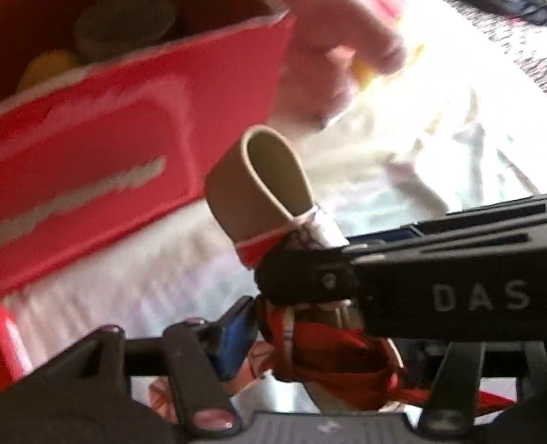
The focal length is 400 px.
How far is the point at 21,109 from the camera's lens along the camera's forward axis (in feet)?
0.387

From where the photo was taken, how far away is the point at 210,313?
22.1 centimetres

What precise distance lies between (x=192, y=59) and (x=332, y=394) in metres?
0.137

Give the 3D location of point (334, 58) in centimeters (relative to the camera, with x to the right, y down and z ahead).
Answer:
(4.6, -13.2, 29.6)

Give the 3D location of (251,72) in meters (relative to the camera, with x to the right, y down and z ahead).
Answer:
(-0.012, -0.071, 0.180)

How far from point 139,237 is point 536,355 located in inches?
8.50

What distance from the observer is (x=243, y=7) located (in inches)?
7.34

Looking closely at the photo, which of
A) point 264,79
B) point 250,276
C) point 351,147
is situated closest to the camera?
point 264,79

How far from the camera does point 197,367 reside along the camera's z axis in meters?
0.082

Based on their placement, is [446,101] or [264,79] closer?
[264,79]

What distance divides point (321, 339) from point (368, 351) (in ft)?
0.049

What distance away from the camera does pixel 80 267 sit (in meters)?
0.217

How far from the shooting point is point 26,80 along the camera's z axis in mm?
223

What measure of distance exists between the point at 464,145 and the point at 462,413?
32.0 centimetres

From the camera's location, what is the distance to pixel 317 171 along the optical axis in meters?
0.283

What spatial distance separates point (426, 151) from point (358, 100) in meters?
0.075

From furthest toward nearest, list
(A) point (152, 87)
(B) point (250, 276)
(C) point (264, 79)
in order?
(B) point (250, 276) > (C) point (264, 79) > (A) point (152, 87)

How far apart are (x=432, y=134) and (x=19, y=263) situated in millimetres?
332

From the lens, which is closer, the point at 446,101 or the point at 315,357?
the point at 315,357

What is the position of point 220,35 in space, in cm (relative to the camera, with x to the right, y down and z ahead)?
(-2.4, -7.6, 15.0)

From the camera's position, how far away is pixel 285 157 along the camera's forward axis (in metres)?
0.141

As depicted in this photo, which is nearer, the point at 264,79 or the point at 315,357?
the point at 315,357

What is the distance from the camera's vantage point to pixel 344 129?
30.8 centimetres
